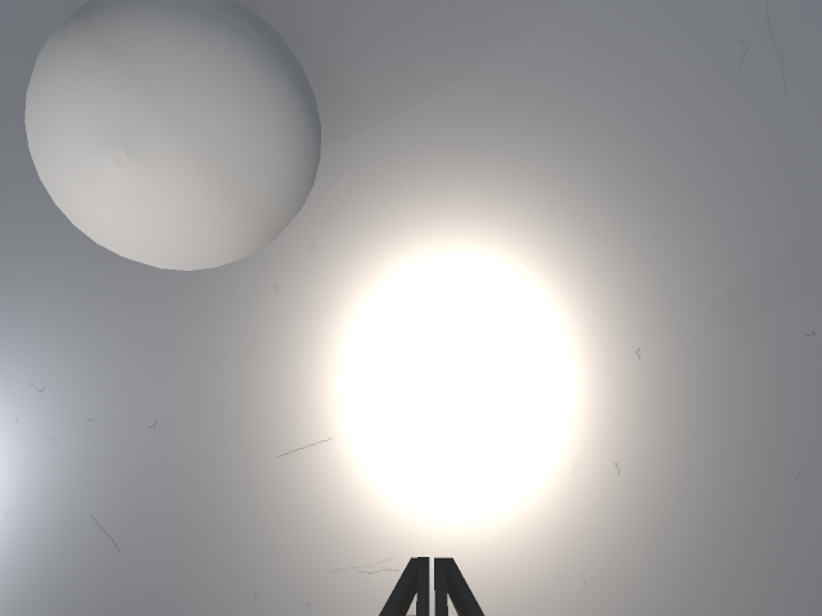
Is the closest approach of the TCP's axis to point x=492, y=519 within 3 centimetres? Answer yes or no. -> yes
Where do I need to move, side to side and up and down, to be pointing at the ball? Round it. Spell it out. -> left by three centimetres; up by eight centimetres
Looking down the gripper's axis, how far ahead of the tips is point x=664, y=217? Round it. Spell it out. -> three centimetres
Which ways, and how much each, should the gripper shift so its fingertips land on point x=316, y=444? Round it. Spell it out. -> left by two centimetres; up by one centimetre; forward by three centimetres
